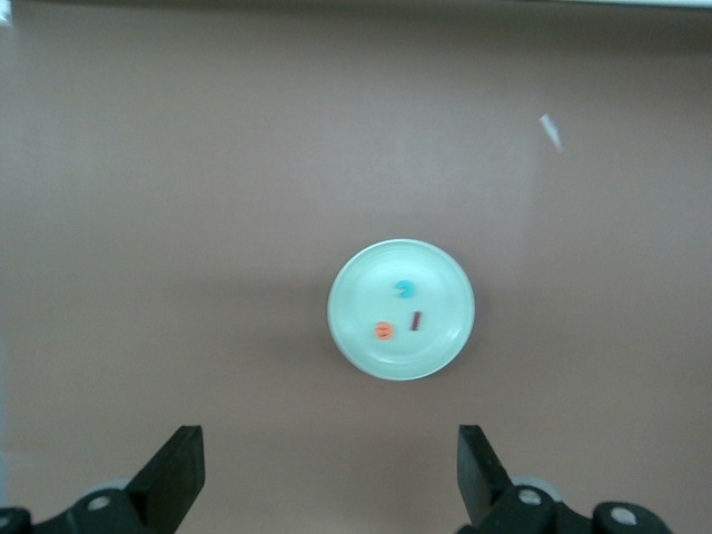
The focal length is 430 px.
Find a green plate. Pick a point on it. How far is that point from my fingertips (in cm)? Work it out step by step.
Where the fingertips would meet: at (332, 434), depth ≈ 16.4 cm
Green plate: at (402, 299), depth ≈ 61.1 cm
Ahead = object depth - fingertip depth = 61.1 - 16.4 = 44.7 cm
Right of the fingertips ≈ 7.0 cm
Down from the fingertips ≈ -2.3 cm
Straight-line distance = √(ahead² + right² + down²) = √(44.7² + 7.0² + (-2.3)²) = 45.3 cm
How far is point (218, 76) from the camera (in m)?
0.588
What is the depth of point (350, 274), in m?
0.600
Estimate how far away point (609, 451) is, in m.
0.628
